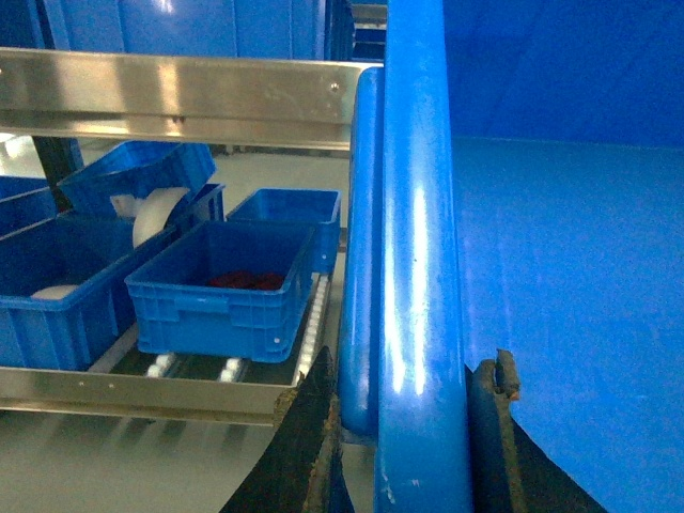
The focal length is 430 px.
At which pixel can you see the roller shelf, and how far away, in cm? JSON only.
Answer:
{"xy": [161, 390], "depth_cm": 80.9}

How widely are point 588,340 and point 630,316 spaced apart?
33mm

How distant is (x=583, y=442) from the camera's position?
0.218 meters

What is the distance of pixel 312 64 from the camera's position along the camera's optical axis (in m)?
0.486

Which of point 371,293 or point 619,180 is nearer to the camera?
point 371,293

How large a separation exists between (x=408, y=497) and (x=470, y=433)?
0.051 ft

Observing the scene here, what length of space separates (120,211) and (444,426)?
46.85 inches

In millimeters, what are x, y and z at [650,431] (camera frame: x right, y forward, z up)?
(154, 223, -85)

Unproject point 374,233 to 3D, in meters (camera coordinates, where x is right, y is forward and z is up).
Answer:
(0.005, 0.101, 0.008)

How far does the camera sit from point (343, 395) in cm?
8.6

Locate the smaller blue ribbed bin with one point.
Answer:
(219, 290)

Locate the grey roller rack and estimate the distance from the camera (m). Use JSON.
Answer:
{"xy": [161, 369], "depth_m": 0.870}

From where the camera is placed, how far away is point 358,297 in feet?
0.312

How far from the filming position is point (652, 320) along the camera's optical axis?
25.4 cm

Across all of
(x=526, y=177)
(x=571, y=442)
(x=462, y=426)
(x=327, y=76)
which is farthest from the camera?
(x=327, y=76)

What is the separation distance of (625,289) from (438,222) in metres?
0.221

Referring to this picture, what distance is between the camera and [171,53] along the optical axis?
52.2cm

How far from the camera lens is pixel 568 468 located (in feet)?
0.690

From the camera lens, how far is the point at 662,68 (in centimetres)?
25.3

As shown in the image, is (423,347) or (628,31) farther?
(628,31)
